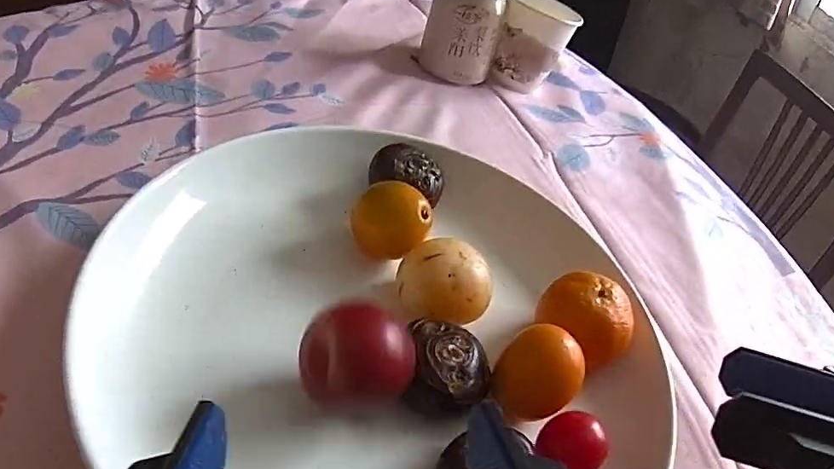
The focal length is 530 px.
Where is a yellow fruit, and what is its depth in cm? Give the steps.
Pixel: (388, 220)
Edge pixels: (360, 250), (418, 191)
Apparent size = sqrt((418 - 360)^2 + (250 - 191)^2) = 83 px
Actual size ≈ 3.8 cm
Distance from the camera = focal length * actual size / apparent size = 530 * 3.8 / 83 = 24.3 cm
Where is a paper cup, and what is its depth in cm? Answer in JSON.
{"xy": [540, 24], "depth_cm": 38.4}
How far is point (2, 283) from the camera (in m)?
0.212
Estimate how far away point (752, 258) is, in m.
0.332
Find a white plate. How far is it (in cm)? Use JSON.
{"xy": [199, 289], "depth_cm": 22.4}
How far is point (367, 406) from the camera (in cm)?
17.9
